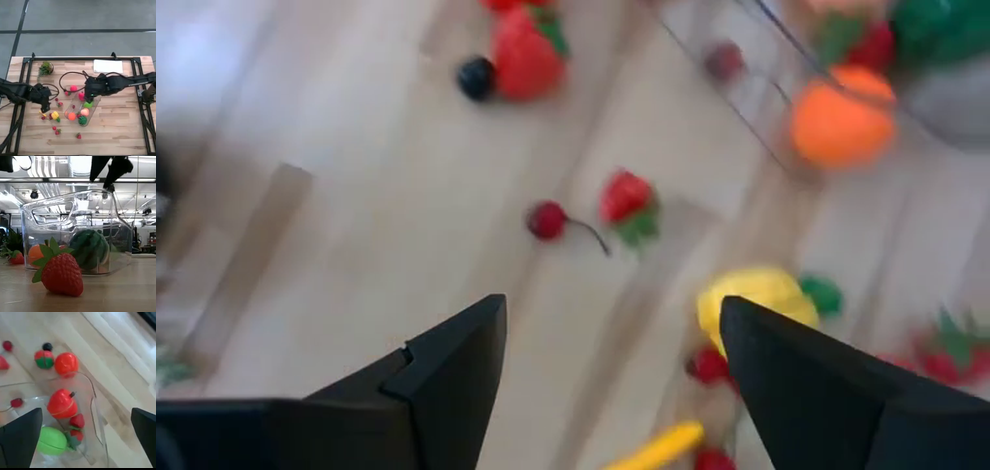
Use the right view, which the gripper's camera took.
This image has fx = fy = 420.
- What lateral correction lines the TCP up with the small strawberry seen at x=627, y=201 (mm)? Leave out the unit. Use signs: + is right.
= 16
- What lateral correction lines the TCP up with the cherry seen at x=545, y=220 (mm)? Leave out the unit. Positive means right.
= -27
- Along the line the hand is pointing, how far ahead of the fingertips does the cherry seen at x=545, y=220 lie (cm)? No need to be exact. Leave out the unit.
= 12
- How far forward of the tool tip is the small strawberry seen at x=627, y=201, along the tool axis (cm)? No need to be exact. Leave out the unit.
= 12
